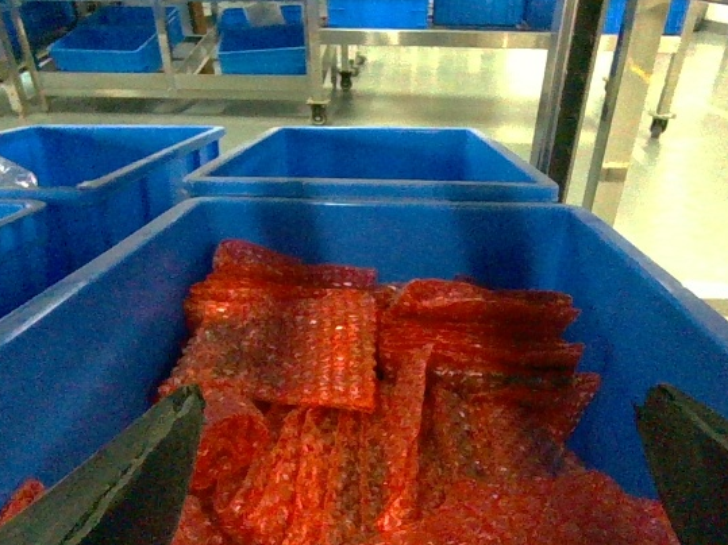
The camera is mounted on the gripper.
Measured from the camera, the bubble-wrap bin at pixel (372, 416) is 32.7 centimeters away.
From the lens, pixel (716, 362) is about 24.3 centimeters away.
Looking through the camera, pixel (454, 239) is about 48.8 centimeters away.
